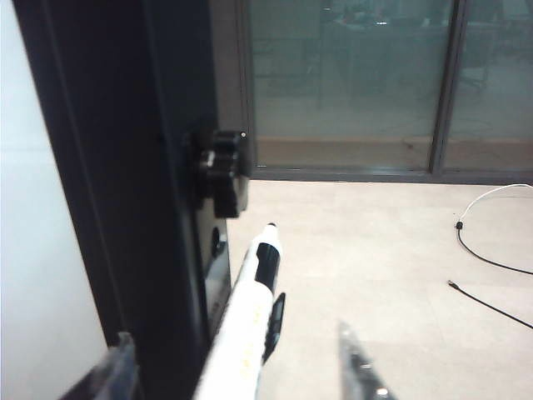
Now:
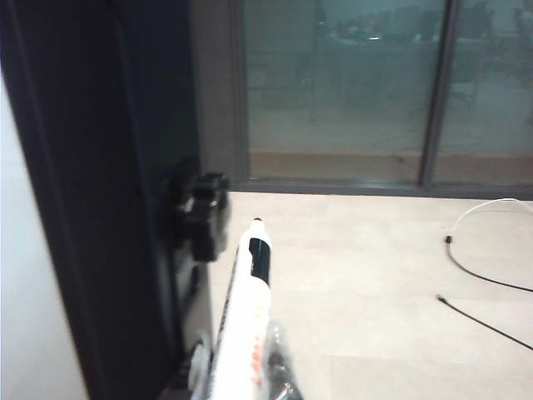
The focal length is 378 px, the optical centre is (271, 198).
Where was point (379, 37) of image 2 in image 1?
[386, 21]
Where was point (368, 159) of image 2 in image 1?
[377, 146]
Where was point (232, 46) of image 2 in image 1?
[238, 34]
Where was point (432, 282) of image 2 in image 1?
[443, 268]
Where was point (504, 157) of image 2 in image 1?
[516, 142]
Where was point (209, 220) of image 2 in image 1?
[231, 174]
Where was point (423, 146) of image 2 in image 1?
[433, 132]
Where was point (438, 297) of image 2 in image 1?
[449, 282]
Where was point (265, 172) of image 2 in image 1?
[273, 161]
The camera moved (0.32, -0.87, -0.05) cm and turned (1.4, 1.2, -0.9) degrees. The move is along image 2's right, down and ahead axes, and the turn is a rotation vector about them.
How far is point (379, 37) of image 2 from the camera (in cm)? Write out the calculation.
Match in image 1: (386, 21)
Lens distortion: small
Without the rotation = (386, 21) rotated by (-1.4, -1.2, 0.9) degrees = (379, 35)
Shift in y = 35 - 37 = -2 px, too small to triangulate
Depth by eye ≈ 186.4 cm
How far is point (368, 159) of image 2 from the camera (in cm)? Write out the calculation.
Match in image 1: (377, 146)
Lens distortion: small
Without the rotation = (377, 146) rotated by (-1.4, -1.2, 0.9) degrees = (369, 157)
Shift in y = 157 - 159 = -2 px, too small to triangulate
Depth by eye ≈ 213.6 cm
